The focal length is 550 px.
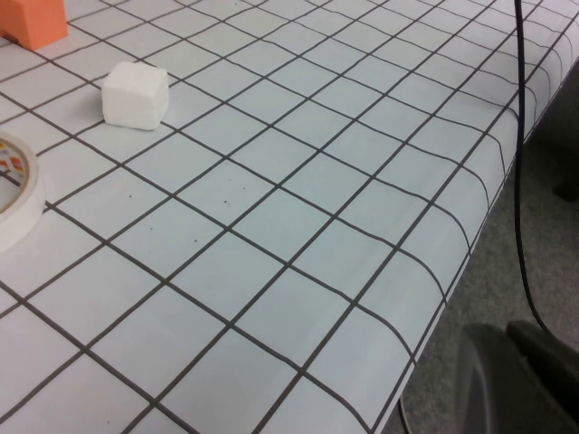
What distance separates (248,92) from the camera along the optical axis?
419mm

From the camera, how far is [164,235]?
0.30 metres

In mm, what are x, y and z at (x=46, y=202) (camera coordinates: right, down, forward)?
(-135, -11, 305)

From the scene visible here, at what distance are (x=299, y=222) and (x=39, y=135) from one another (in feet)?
0.57

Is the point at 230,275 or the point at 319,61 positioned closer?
the point at 230,275

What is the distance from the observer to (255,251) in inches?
11.67

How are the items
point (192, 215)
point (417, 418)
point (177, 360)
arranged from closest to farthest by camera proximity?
point (177, 360) < point (192, 215) < point (417, 418)

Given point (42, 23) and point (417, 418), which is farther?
point (417, 418)

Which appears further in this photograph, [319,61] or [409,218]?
[319,61]

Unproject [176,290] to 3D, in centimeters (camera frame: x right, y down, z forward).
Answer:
(-5.6, 3.4, 27.0)

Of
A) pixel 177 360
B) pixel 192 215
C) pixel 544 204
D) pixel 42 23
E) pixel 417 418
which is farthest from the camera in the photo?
pixel 544 204

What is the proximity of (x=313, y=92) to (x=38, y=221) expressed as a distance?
22.8cm

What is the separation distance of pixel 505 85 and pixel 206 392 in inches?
14.95

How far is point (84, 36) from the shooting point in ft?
1.48

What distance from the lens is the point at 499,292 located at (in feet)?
3.80

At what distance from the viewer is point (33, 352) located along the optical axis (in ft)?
0.78

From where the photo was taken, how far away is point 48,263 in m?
0.27

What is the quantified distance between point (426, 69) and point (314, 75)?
0.10 meters

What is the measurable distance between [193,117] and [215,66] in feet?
0.25

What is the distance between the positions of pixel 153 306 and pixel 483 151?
0.855 feet

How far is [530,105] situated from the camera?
0.47 metres

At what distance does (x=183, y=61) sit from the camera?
0.44m

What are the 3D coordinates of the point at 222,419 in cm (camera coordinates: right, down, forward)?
(-2.8, 8.1, 22.4)
